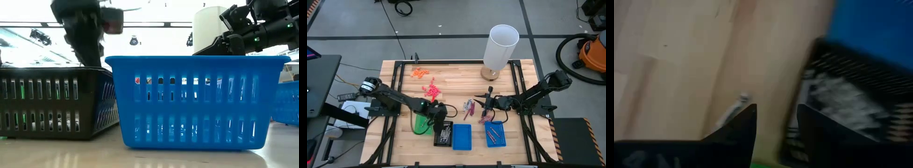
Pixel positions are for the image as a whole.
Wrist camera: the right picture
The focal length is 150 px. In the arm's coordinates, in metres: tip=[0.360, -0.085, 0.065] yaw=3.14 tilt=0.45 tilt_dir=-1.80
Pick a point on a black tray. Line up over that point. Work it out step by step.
Black tray: at (857, 107)
Going straight down, the gripper lands at: (767, 107)
Error right in the image ~ 0.109 m
Error up in the image ~ -0.002 m
Image right, in the arm's axes = (cos(yaw), sin(yaw)) = (cos(3.14), sin(3.14)) = (-1.000, 0.002)
Image up, in the arm's axes = (-sin(yaw), cos(yaw)) = (-0.002, -1.000)
Move = error right * image right + error up * image up = 0.109 * (-1.000, 0.002) + (-0.002) * (-0.002, -1.000) = (-0.109, 0.002) m
Goal = tip + move = (0.360, -0.085) + (-0.109, 0.002) = (0.251, -0.083) m
Distance to move = sqrt((-0.109)**2 + 0.002**2) = 0.109 m
Already lined up (within 0.02 m)? 0.109 >= 0.02, so no
